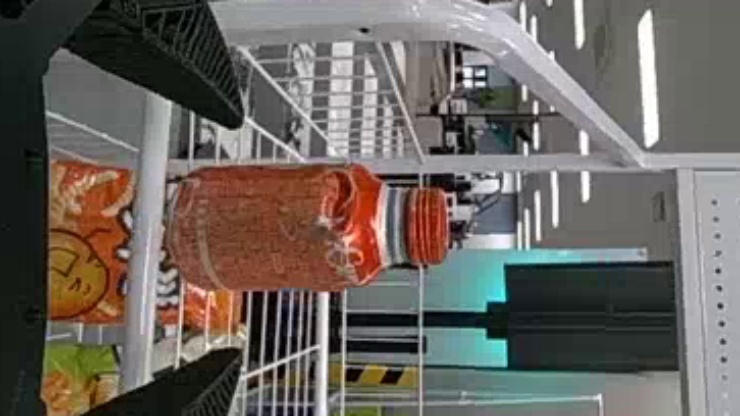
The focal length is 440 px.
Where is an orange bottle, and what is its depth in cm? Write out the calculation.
Pixel: (282, 227)
Edges: (168, 228), (447, 228)
Apparent size = 447 - 168 = 279 px
Physical size ≈ 12.9 cm
Distance = focal length * physical size / apparent size = 440 * 12.9 / 279 = 20.3 cm
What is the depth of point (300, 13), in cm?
19.7
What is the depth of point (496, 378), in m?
1.98
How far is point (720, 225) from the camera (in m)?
0.41
